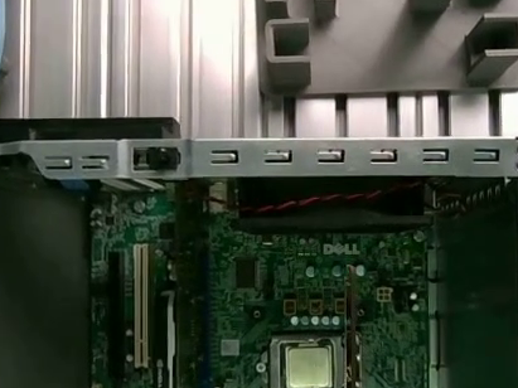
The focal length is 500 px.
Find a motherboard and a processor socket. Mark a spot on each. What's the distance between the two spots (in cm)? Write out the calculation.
Motherboard: pixel (218, 318), depth ≈ 36.1 cm
Processor socket: pixel (305, 362), depth ≈ 35.7 cm
Difference across the image ≈ 7.0 cm
Depth difference = 36.1 - 35.7 = 0.4 cm
Distance = sqrt(difference across the image^2 + depth difference^2) = sqrt(7.0^2 + 0.4^2) = 7.0 cm
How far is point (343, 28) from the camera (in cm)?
37.7
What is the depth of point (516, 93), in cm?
38.5
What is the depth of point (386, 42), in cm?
37.8
